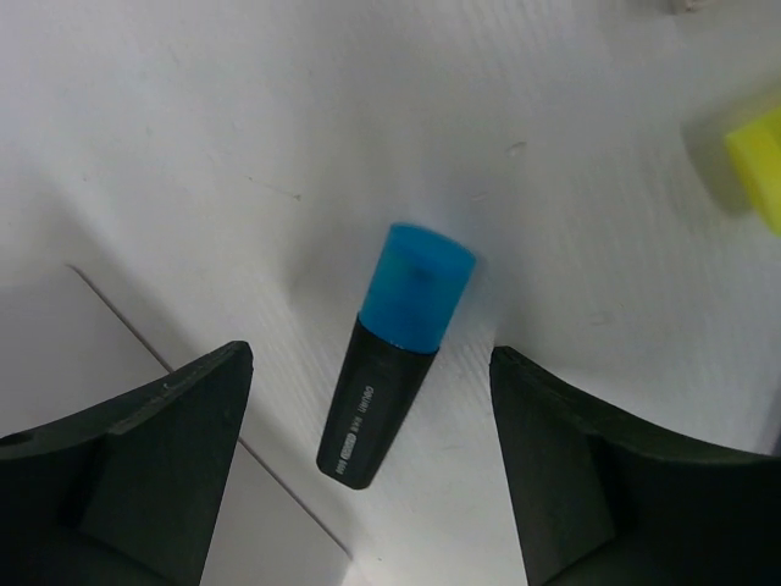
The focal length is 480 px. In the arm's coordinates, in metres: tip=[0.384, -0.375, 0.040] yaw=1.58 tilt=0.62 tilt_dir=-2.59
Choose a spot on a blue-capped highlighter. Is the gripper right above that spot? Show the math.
Blue-capped highlighter: pixel (395, 354)
Spot straight below the gripper: (367, 355)
Offset right in the image ≈ 0.012 m
Offset up in the image ≈ 0.005 m
Image right, in the arm's axes = (cos(yaw), sin(yaw)) = (cos(1.58), sin(1.58)) = (-0.009, 1.000)
Image up, in the arm's axes = (-sin(yaw), cos(yaw)) = (-1.000, -0.009)
Move = offset right × image right + offset up × image up = 0.012 × (-0.009, 1.000) + 0.005 × (-1.000, -0.009) = (-0.005, 0.012) m
Target = tip + move = (0.384, -0.375) + (-0.005, 0.012) = (0.379, -0.363) m
Length of the move = √((-0.005)² + 0.012²) = 0.013 m
Lined up (within 0.02 m)? 0.013 < 0.02, so yes
